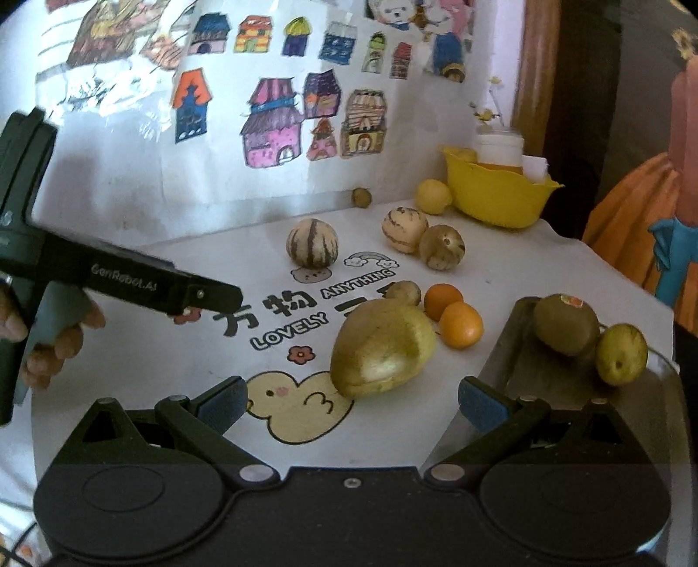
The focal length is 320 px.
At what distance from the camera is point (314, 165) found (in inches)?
15.60

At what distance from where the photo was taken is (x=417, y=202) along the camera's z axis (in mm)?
504

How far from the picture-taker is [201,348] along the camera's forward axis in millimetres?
214

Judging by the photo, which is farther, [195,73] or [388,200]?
[388,200]

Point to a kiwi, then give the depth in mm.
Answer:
[566, 324], 220 mm

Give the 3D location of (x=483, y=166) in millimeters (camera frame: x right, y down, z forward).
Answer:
(207, -214, 460)

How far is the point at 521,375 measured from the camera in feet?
0.72

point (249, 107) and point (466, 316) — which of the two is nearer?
point (466, 316)

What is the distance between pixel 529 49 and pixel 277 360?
26.68 inches

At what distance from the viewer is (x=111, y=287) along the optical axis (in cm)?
11.7

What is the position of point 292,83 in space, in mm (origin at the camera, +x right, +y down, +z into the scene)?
(-71, -255, 318)

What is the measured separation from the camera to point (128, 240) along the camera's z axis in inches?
11.75

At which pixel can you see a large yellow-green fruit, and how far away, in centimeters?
[383, 348], 17.4 centimeters

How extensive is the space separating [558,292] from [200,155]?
443mm

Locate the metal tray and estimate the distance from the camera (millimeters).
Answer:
(524, 371), 224 millimeters

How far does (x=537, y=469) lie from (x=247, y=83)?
39.3cm

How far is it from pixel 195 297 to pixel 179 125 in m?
0.23

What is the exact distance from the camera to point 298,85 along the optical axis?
32.3cm

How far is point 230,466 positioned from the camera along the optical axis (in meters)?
0.05

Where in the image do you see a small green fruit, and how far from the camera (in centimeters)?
(622, 354), 18.6 centimeters

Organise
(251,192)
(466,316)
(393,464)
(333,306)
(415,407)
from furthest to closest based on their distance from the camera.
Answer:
(251,192) → (333,306) → (466,316) → (415,407) → (393,464)

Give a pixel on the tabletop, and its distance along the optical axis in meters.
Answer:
(131, 371), 0.185 meters
